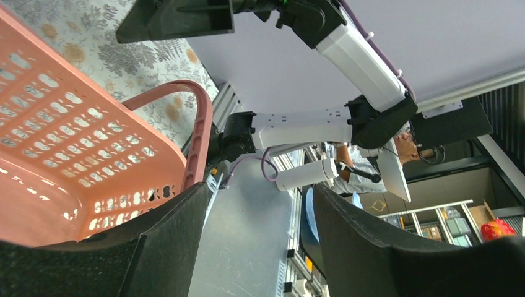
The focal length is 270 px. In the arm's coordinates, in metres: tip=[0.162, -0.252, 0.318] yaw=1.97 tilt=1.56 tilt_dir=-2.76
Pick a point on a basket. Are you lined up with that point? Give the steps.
Basket: pixel (93, 168)
Spot straight below the gripper: (4, 266)
Error right in the image ≈ 0.010 m
Error up in the image ≈ 0.106 m
Image right, in the arm's axes = (cos(yaw), sin(yaw)) = (cos(1.97), sin(1.97)) = (-0.389, 0.921)
Image up, in the arm's axes = (-sin(yaw), cos(yaw)) = (-0.921, -0.389)
Move = error right · image right + error up · image up = 0.010 · (-0.389, 0.921) + 0.106 · (-0.921, -0.389) = (-0.102, -0.032) m
Target = tip + move = (0.162, -0.252) + (-0.102, -0.032) = (0.060, -0.284) m
Length of the move = √((-0.102)² + (-0.032)²) = 0.107 m
Lined up (within 0.02 m)? 0.107 ≥ 0.02, so no
